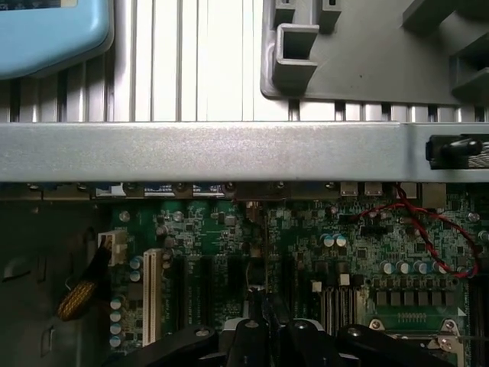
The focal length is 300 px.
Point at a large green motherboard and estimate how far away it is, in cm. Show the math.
Location: (340, 273)
Endpoints: (112, 276), (437, 266)
Span in the image = sqrt((437 - 112)**2 + (276 - 266)**2) = 325 px
True span ~ 25.0 cm
Depth = focal length * true span / span in the image = 300 * 25.0 / 325 = 23.1 cm
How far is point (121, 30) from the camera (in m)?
0.257
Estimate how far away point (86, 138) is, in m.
0.081
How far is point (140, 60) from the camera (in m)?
0.256
